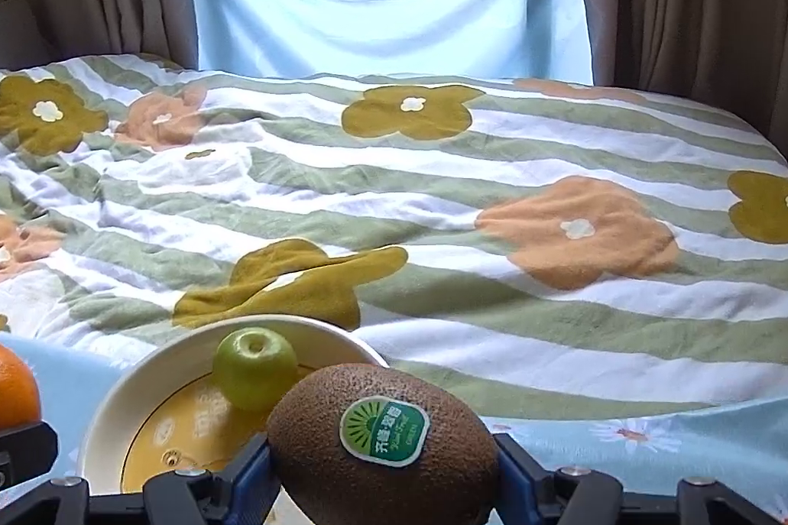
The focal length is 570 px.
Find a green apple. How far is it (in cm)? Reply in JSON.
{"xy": [254, 361], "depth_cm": 33.1}
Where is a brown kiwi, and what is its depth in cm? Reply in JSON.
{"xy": [410, 513], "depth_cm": 11.2}
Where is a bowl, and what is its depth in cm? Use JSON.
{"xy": [164, 417], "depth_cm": 35.7}
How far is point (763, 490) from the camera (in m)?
0.273
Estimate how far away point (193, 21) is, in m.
1.492
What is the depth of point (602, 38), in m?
1.207
